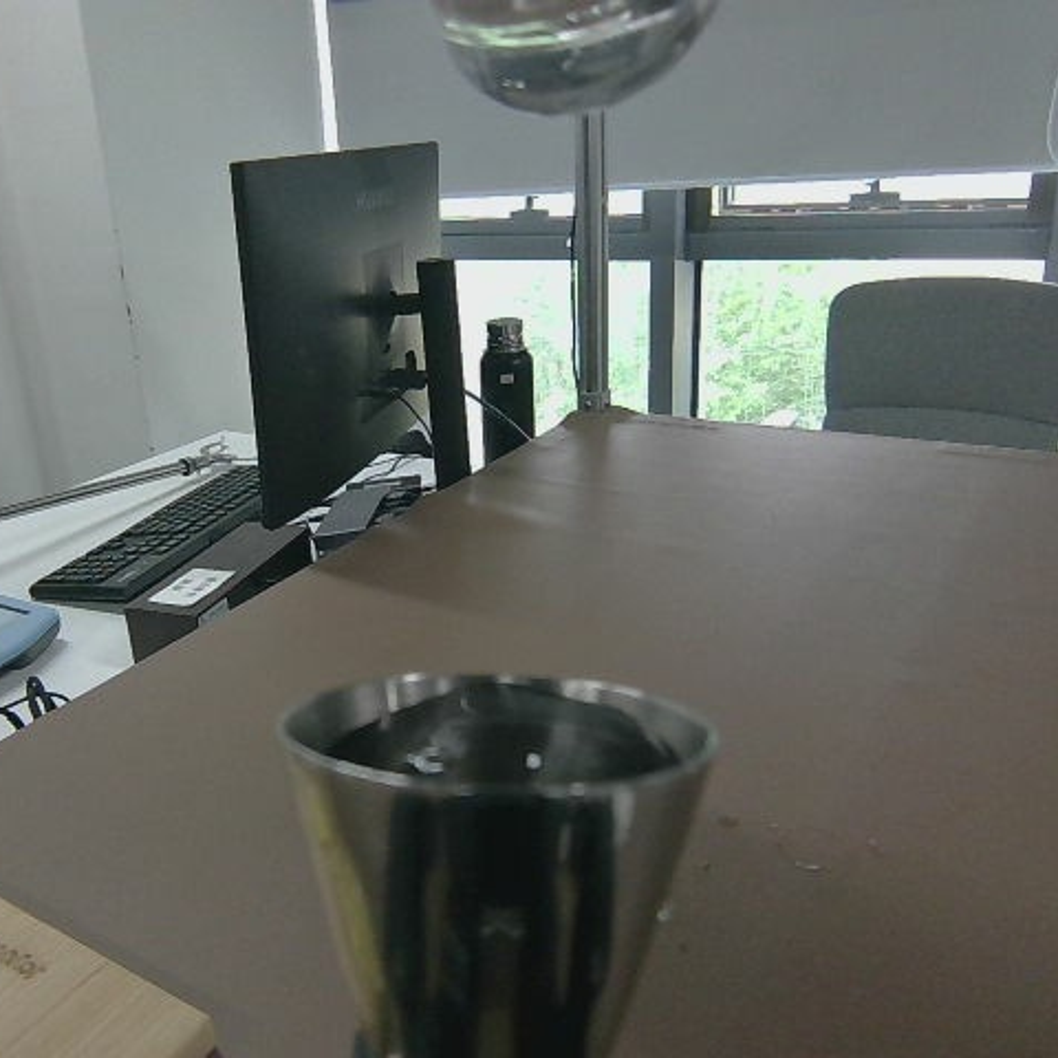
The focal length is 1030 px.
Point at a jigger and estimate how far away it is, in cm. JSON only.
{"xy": [494, 821], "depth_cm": 9.1}
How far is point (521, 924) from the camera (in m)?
0.10
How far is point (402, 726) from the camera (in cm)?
12.9
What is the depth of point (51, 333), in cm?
244.4
